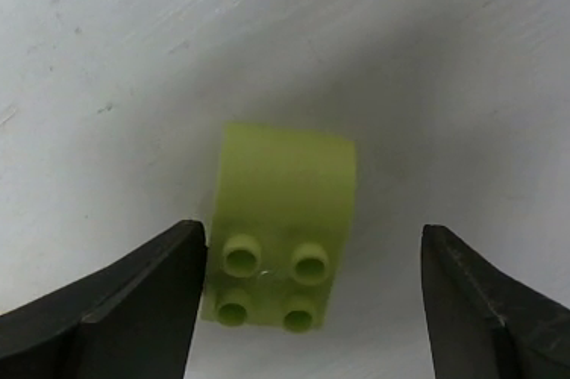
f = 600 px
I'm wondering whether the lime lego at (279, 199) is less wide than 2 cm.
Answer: no
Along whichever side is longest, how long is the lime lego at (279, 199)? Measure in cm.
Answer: ~4.8 cm
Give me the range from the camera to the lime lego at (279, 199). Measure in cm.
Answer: ~13.0 cm
